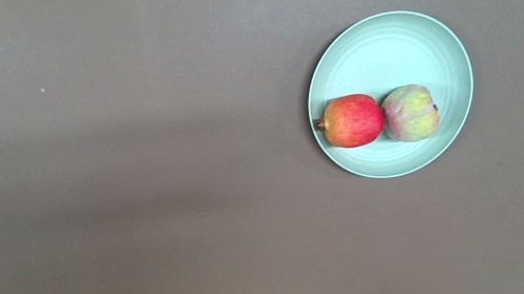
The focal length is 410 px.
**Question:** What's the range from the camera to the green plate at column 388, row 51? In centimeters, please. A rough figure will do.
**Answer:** About 55 cm from the camera.

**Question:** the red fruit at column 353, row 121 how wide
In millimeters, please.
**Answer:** The red fruit at column 353, row 121: about 76 mm.

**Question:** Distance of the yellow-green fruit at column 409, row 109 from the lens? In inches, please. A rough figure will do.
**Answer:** Approximately 21 in.

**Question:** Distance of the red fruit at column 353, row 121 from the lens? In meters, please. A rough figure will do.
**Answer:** Approximately 0.52 m.

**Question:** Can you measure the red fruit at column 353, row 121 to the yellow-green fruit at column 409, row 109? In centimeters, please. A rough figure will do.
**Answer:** They're about 7 cm apart.

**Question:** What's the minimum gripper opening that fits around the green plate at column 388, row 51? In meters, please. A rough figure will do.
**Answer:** The green plate at column 388, row 51: about 0.23 m.

